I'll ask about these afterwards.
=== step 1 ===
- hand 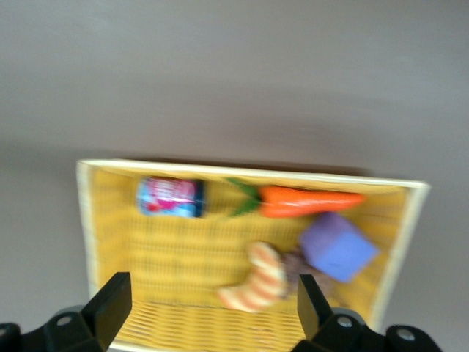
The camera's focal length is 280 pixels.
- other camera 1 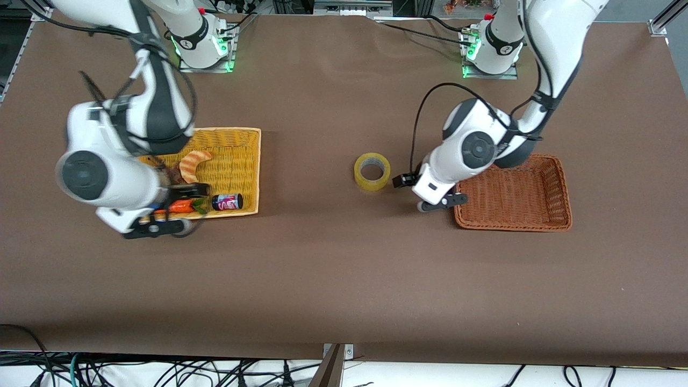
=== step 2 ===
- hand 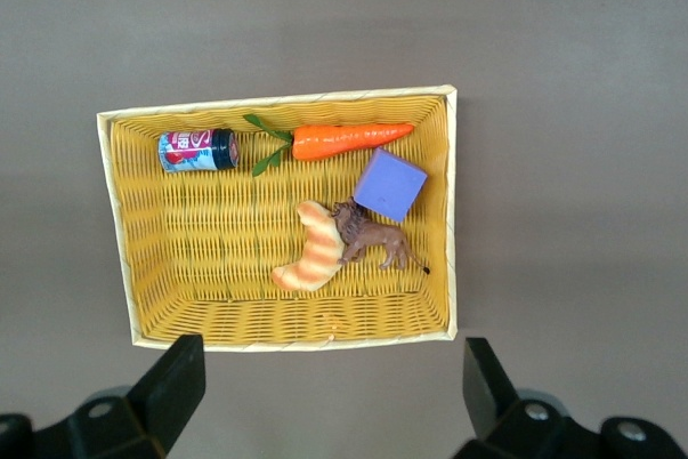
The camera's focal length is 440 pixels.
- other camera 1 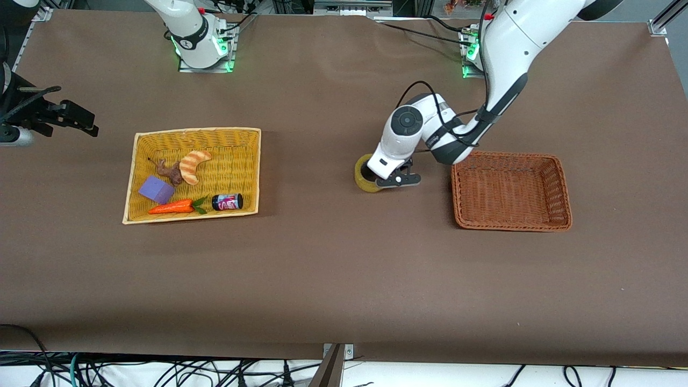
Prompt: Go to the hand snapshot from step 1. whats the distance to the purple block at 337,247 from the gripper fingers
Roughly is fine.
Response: ~23 cm

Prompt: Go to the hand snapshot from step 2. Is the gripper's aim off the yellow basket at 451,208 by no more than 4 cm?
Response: No

